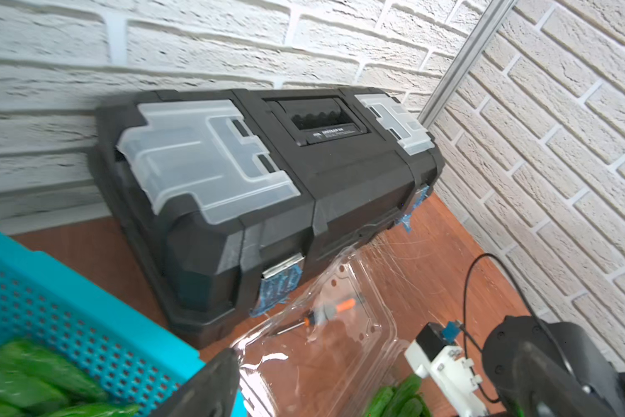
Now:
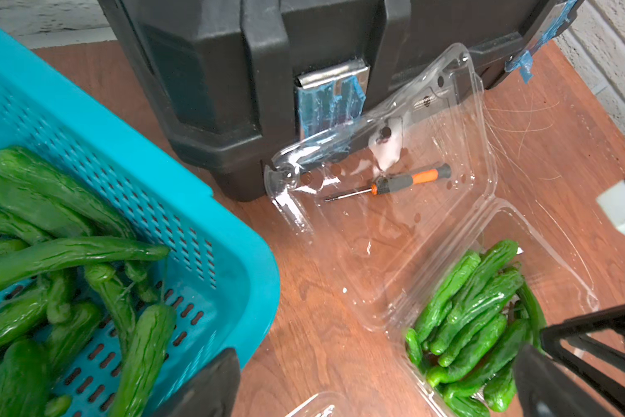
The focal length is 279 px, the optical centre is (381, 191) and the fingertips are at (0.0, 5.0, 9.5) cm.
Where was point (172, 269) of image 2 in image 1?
out of view
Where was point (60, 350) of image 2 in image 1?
out of view
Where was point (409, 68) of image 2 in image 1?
[329, 246]
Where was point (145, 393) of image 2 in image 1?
out of view
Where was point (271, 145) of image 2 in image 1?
[239, 314]
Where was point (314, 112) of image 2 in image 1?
[269, 287]
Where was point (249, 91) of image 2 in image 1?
[233, 287]
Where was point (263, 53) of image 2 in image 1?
[248, 271]
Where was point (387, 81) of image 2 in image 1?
[316, 257]
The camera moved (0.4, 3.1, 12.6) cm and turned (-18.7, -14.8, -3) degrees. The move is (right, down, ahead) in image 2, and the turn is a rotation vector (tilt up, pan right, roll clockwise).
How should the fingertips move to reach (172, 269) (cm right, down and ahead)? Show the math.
Match in image 1: out of view, so can't triangulate
Estimated depth ≈ 20.3 cm
Right of the camera ≈ -15.3 cm
Down from the camera ≈ 5.3 cm
Offset = (right, down, depth) - fingertips = (-15.3, 5.3, 20.3) - (0.0, 5.0, 9.5) = (-15.3, 0.3, 10.8) cm
Between the fingers? no
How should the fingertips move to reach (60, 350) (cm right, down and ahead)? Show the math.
Match in image 1: out of view, so can't triangulate
Estimated depth ≈ 16.3 cm
Right of the camera ≈ -18.9 cm
Down from the camera ≈ 8.7 cm
Offset = (right, down, depth) - fingertips = (-18.9, 8.7, 16.3) - (0.0, 5.0, 9.5) = (-18.9, 3.7, 6.8) cm
Between the fingers? no
